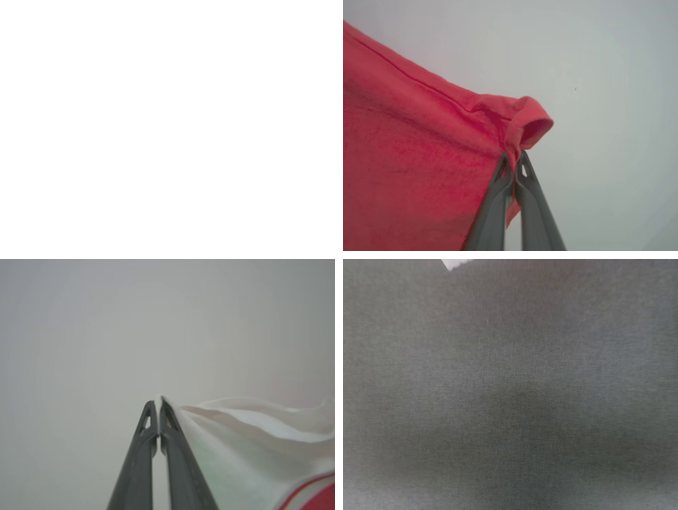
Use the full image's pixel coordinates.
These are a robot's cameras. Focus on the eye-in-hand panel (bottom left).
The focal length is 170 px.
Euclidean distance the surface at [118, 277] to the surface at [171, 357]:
23 cm.
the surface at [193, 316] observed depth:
41 cm.
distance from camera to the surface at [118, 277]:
38 cm.
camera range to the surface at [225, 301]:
41 cm.
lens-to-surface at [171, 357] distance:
42 cm.
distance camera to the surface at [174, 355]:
42 cm.
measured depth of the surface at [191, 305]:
41 cm.
